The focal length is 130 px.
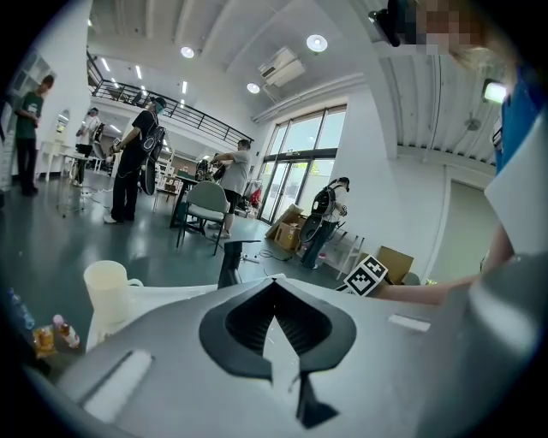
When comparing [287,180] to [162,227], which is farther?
[287,180]

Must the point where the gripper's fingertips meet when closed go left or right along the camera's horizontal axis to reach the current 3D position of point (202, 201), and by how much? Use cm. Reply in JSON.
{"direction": "left", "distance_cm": 71.7}

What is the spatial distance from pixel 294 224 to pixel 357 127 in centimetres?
281.3

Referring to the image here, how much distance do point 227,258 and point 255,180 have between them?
16.650ft

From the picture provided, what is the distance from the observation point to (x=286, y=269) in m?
1.65

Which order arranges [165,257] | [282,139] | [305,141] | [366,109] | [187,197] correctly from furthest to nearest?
1. [282,139]
2. [305,141]
3. [366,109]
4. [187,197]
5. [165,257]

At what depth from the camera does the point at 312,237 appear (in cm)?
180.7

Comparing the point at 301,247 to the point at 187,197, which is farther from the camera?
the point at 301,247

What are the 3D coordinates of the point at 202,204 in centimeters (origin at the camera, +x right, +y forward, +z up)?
(-71.5, 121.8, 10.7)

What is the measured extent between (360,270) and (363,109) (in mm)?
4015

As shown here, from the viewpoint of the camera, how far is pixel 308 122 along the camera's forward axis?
4.03m

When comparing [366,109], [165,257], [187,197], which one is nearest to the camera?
[165,257]

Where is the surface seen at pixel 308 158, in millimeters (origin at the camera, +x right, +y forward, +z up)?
(1101, 3722, 1753)

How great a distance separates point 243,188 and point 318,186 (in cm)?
223.1

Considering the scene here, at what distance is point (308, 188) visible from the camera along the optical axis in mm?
3617

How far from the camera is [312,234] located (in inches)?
71.34

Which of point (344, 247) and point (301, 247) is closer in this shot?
point (344, 247)

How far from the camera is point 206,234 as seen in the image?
6.161ft

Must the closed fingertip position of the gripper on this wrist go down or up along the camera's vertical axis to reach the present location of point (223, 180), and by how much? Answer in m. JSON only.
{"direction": "up", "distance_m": 0.580}

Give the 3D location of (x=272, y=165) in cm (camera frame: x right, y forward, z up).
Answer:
(-0.8, 497.2, 199.9)

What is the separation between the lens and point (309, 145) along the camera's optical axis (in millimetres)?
3820

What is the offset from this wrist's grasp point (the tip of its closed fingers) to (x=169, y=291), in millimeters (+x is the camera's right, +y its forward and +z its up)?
(-270, 139, -141)

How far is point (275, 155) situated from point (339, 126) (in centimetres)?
260.3

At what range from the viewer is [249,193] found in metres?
4.76

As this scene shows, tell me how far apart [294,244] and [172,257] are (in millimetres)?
2000

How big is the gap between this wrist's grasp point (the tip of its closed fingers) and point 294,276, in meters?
1.62

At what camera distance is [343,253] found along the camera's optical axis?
2156 millimetres
